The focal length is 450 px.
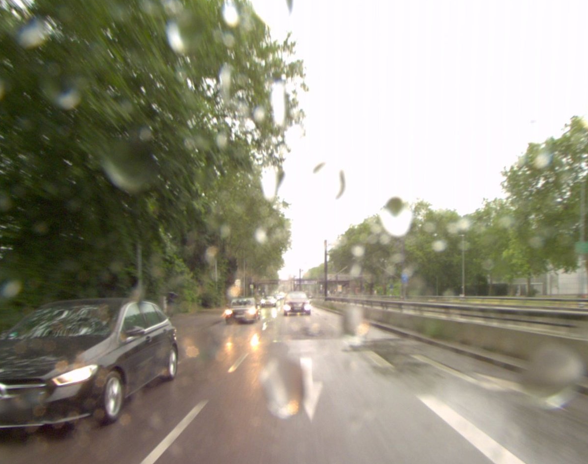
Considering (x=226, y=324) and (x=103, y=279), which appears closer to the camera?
(x=103, y=279)

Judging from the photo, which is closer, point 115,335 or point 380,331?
point 115,335

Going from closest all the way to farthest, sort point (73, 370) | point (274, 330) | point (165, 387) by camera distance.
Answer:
point (73, 370), point (165, 387), point (274, 330)

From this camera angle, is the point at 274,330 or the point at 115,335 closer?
the point at 115,335

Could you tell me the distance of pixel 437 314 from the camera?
1270 cm

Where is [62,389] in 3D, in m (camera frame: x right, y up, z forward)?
(-2.58, -1.78, 4.82)

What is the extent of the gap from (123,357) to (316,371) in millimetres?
4141

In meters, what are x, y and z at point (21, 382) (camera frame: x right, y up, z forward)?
(-2.91, -1.62, 4.61)

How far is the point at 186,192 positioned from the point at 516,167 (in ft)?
152

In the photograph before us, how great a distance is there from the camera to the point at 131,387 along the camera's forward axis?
5.89m

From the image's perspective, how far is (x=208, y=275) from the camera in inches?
1978

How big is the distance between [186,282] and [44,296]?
676 inches

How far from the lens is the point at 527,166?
162 feet

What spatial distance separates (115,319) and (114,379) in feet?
4.95

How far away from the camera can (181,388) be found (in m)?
7.64

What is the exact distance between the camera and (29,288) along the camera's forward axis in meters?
14.7

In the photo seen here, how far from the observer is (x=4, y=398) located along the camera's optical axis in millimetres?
4489

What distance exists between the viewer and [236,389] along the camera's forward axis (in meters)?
7.53

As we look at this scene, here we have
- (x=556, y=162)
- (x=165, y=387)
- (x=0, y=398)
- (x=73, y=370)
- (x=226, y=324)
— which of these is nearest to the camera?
(x=0, y=398)

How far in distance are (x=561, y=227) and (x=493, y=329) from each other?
58792 mm

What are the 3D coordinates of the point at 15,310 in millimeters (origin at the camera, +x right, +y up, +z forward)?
(-8970, -2566, 14264)

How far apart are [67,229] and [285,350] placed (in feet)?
32.3

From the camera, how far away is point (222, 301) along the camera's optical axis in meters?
51.6
